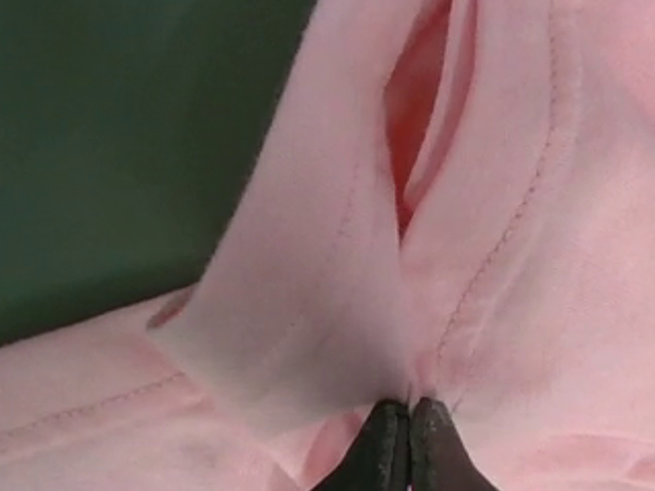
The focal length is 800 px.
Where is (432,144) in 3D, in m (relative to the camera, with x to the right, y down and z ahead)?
(0.019, -0.018, 0.147)

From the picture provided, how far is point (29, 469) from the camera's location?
0.515 feet

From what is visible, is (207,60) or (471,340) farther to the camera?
(471,340)

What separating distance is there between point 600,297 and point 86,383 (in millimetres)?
103

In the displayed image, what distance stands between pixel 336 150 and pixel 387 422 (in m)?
0.05

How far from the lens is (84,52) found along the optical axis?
135 mm

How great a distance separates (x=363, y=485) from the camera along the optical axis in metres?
0.10

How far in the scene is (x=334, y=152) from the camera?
14.4 cm

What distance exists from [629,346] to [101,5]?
0.12 metres

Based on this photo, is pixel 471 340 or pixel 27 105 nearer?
pixel 27 105

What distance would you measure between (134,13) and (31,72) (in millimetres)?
19

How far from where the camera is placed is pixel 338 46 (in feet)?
0.46

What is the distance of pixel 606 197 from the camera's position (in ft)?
0.50

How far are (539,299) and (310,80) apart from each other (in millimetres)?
63

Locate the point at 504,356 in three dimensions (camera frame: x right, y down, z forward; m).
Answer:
(0.037, 0.023, 0.161)

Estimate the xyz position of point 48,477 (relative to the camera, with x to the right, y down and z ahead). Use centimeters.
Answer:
(-5.4, 4.6, 15.8)

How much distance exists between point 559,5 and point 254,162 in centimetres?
6.1

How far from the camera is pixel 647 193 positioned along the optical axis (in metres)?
0.15

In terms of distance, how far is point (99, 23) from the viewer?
0.437 ft

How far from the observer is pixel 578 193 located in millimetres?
152

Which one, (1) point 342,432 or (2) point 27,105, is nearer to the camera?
(2) point 27,105
